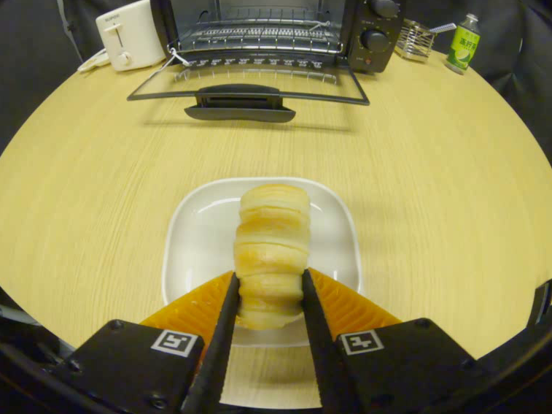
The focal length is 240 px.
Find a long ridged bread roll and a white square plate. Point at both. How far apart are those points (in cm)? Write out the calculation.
Long ridged bread roll: at (272, 244), depth ≈ 12.8 cm
White square plate: at (196, 236), depth ≈ 17.1 cm
Offset in the image plane ≈ 5.7 cm
Depth offset = 17.1 - 12.8 = 4.3 cm
Total distance = √(offset in the image plane² + depth offset²) = √(5.7² + 4.3²) = 7.1 cm
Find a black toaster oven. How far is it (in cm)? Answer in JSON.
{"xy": [277, 17], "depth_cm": 36.5}
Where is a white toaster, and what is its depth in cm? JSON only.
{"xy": [130, 34], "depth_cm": 25.1}
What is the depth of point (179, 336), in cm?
6.5
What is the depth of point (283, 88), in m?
0.278
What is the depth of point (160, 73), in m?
0.240
